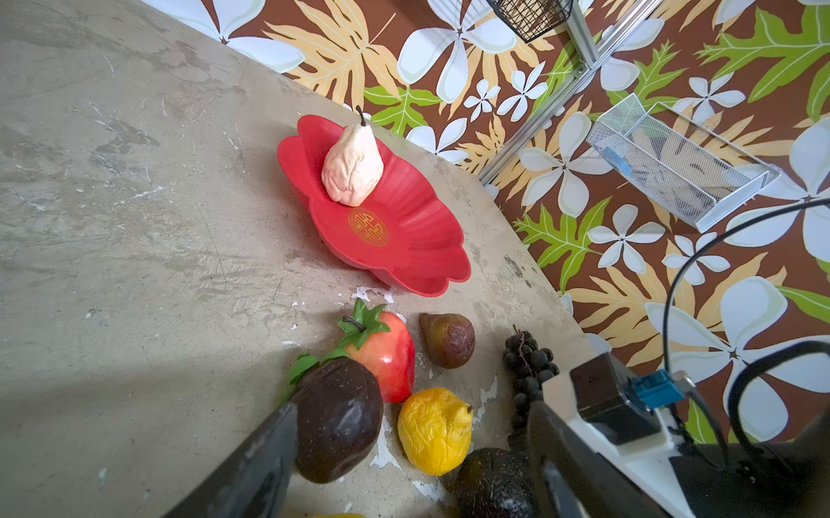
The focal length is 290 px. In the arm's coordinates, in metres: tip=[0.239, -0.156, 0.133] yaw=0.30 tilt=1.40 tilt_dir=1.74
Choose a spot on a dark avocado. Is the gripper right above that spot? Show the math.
Dark avocado: pixel (338, 402)
Where the gripper would land: (269, 512)
Gap right in the picture ≈ 0.003 m
Gap up in the picture ≈ 0.035 m
Picture right, in the arm's axes = (cos(yaw), sin(yaw)) = (cos(0.30), sin(0.30)) = (0.955, 0.296)
Picture up, in the arm's axes = (-sin(yaw), cos(yaw)) = (-0.296, 0.955)
Move = gap right × picture right + gap up × picture up = 0.003 × (0.955, 0.296) + 0.035 × (-0.296, 0.955) = (-0.007, 0.034) m
New position = tip + move = (0.239, -0.156) + (-0.007, 0.034) = (0.232, -0.122) m
Distance to move = √((-0.007)² + 0.034²) = 0.035 m
Lined up (within 0.02 m)? 0.035 ≥ 0.02, so no
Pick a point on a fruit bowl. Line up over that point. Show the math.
Fruit bowl: pixel (399, 236)
Where the gripper would land: (269, 512)
Gap right in the picture ≈ 0.068 m
Gap up in the picture ≈ 0.285 m
Picture right, in the arm's axes = (cos(yaw), sin(yaw)) = (cos(0.30), sin(0.30)) = (0.955, 0.296)
Picture up, in the arm's axes = (-sin(yaw), cos(yaw)) = (-0.296, 0.955)
Move = gap right × picture right + gap up × picture up = 0.068 × (0.955, 0.296) + 0.285 × (-0.296, 0.955) = (-0.019, 0.292) m
New position = tip + move = (0.239, -0.156) + (-0.019, 0.292) = (0.220, 0.136) m
Distance to move = √((-0.019)² + 0.292²) = 0.293 m
Lined up already (within 0.02 m)? 0.293 ≥ 0.02, so no
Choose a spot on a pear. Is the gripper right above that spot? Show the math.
Pear: pixel (352, 166)
Where the gripper would land: (269, 512)
Gap right in the picture ≈ -0.032 m (measured in the arm's xy plane; from this camera angle, the point appears right of the landing spot)
Gap up in the picture ≈ 0.266 m
Picture right, in the arm's axes = (cos(yaw), sin(yaw)) = (cos(0.30), sin(0.30)) = (0.955, 0.296)
Picture up, in the arm's axes = (-sin(yaw), cos(yaw)) = (-0.296, 0.955)
Move = gap right × picture right + gap up × picture up = -0.032 × (0.955, 0.296) + 0.266 × (-0.296, 0.955) = (-0.109, 0.245) m
New position = tip + move = (0.239, -0.156) + (-0.109, 0.245) = (0.130, 0.089) m
Distance to move = √((-0.109)² + 0.245²) = 0.268 m
Lined up (within 0.02 m)? 0.268 ≥ 0.02, so no
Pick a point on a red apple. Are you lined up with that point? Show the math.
Red apple: pixel (378, 344)
Where the gripper would land: (269, 512)
Gap right in the picture ≈ 0.029 m
Gap up in the picture ≈ 0.084 m
Picture right, in the arm's axes = (cos(yaw), sin(yaw)) = (cos(0.30), sin(0.30)) = (0.955, 0.296)
Picture up, in the arm's axes = (-sin(yaw), cos(yaw)) = (-0.296, 0.955)
Move = gap right × picture right + gap up × picture up = 0.029 × (0.955, 0.296) + 0.084 × (-0.296, 0.955) = (0.003, 0.089) m
New position = tip + move = (0.239, -0.156) + (0.003, 0.089) = (0.242, -0.067) m
Distance to move = √(0.003² + 0.089²) = 0.089 m
Lined up (within 0.02 m)? 0.089 ≥ 0.02, so no
